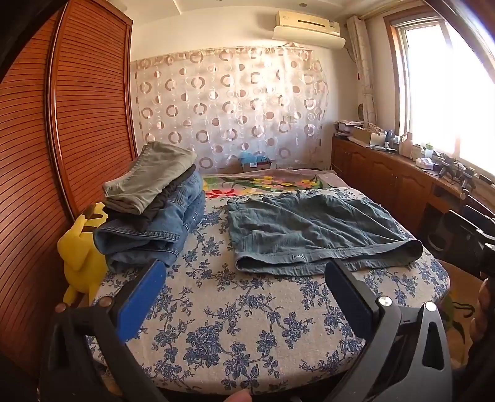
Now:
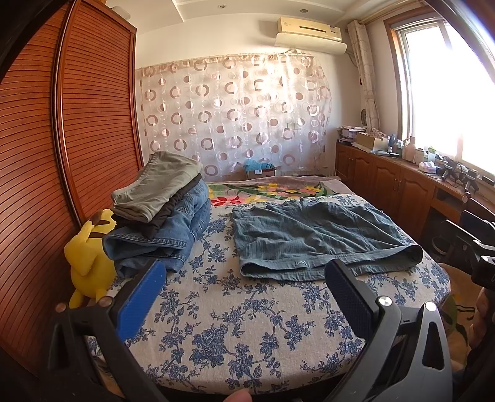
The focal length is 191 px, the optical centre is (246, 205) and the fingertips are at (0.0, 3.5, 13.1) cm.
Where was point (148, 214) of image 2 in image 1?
[140, 205]
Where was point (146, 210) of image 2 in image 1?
[137, 202]
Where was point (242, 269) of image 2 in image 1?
[238, 263]
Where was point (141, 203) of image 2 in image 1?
[133, 194]
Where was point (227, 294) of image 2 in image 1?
[222, 289]
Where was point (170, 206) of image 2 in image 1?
[162, 197]
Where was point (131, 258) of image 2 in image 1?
[123, 252]
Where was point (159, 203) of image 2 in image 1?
[151, 194]
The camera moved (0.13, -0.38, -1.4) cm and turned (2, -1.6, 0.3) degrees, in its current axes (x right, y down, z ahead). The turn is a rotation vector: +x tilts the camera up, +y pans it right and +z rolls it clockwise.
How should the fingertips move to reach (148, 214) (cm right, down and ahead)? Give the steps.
Match in image 1: (140, 205)
Lens distortion: too large to triangulate
Depth ≈ 29.0 cm
Right of the camera ≈ -16.3 cm
Down from the camera ≈ 1.4 cm
Offset = (right, down, depth) - fingertips = (-16.3, 1.4, 29.0) - (0.0, 3.5, 13.1) = (-16.3, -2.1, 15.9) cm
Between the fingers? no
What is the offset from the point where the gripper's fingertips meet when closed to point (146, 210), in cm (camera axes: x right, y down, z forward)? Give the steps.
Match in image 1: (137, 202)
Lens distortion: too large to triangulate
Depth ≈ 28.9 cm
Right of the camera ≈ -16.7 cm
Down from the camera ≈ 0.9 cm
Offset = (right, down, depth) - fingertips = (-16.7, 0.9, 28.9) - (0.0, 3.5, 13.1) = (-16.7, -2.6, 15.8) cm
Between the fingers? no
